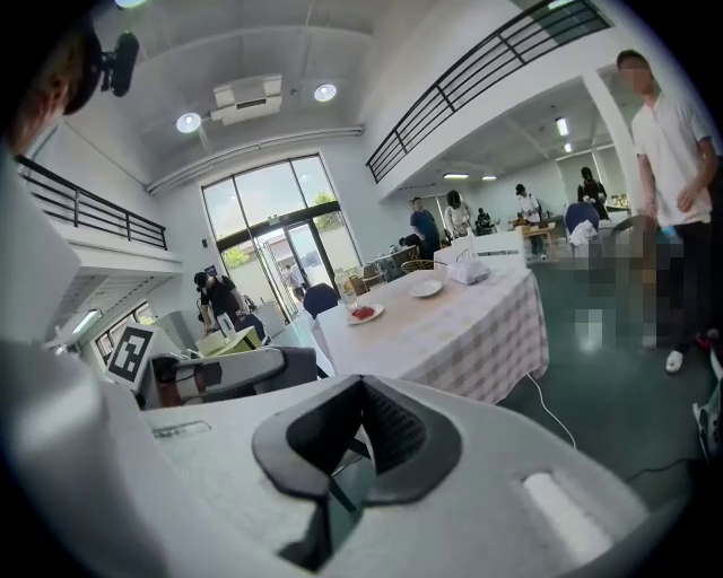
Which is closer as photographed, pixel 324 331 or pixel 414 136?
pixel 324 331

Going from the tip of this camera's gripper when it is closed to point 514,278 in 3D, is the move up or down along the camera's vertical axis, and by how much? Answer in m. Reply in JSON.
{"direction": "up", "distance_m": 0.090}

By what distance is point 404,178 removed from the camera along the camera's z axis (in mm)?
3646

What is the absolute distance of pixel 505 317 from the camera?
0.375m

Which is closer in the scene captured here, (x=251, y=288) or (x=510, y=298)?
(x=510, y=298)

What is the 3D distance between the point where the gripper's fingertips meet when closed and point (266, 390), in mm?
94

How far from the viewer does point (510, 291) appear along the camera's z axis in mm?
388

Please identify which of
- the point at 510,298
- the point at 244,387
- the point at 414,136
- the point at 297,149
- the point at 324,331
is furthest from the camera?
the point at 297,149

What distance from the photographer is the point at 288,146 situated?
11.851ft

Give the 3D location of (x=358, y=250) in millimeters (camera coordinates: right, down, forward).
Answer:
(-127, -1086, 4588)

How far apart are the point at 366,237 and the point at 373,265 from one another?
47.83 inches

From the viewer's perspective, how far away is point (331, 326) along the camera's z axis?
648mm

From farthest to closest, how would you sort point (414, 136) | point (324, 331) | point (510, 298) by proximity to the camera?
point (414, 136) > point (324, 331) > point (510, 298)

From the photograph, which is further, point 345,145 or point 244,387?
point 345,145

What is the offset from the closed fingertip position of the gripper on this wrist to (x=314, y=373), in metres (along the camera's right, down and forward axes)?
(-0.046, 0.038, 0.065)

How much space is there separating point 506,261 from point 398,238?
14.417 ft

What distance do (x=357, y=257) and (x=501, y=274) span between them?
14.347 feet

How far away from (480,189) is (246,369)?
656.4 cm

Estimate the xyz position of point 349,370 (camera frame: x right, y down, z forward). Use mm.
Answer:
(-30, 176, 348)

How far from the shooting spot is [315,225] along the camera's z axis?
14.095 ft

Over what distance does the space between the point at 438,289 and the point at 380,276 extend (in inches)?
124.31

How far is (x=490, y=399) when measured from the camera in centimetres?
36.6

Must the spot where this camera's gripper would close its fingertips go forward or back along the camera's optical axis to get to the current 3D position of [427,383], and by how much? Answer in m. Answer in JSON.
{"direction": "forward", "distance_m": 0.188}

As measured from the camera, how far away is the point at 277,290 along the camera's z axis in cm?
402.3

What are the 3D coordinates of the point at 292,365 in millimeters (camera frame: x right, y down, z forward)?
(-70, 74, 152)

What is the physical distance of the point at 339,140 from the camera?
4.124 meters

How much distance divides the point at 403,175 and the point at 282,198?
123.17 inches
